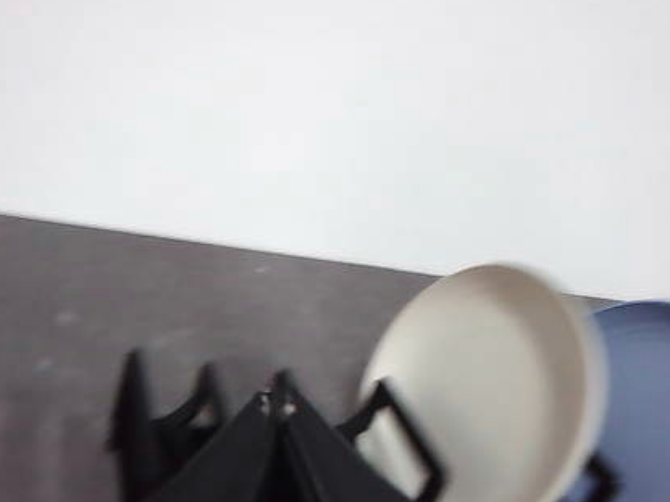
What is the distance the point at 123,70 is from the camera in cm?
72.3

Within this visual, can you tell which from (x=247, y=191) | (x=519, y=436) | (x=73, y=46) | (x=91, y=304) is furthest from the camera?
(x=247, y=191)

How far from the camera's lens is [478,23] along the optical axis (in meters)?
0.815

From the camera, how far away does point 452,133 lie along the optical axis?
871 mm

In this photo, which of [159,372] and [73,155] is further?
[73,155]

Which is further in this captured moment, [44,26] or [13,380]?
[44,26]

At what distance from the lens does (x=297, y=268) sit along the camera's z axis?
0.847 meters

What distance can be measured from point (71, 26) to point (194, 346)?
1.080 feet

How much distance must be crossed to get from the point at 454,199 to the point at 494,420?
1.479 feet

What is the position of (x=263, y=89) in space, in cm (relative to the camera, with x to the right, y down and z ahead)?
(-7.5, -17.1, 77.6)

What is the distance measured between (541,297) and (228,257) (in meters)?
0.406

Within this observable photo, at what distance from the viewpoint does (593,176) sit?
96.2 cm

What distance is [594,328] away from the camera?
0.624 meters

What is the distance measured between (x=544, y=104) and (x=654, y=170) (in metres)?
0.203

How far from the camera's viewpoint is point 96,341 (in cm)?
59.9

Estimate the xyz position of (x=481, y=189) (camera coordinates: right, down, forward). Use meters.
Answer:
(0.180, -0.075, 0.921)

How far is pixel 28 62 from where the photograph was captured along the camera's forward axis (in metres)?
0.692

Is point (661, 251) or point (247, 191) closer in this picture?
point (247, 191)

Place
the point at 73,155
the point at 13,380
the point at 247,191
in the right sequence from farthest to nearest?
the point at 247,191 → the point at 73,155 → the point at 13,380

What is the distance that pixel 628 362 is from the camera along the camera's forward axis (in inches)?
23.77

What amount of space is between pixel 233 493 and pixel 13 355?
0.519 metres

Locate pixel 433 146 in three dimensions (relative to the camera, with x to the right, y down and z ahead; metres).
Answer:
(0.114, -0.123, 0.872)

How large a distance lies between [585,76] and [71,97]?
579 mm
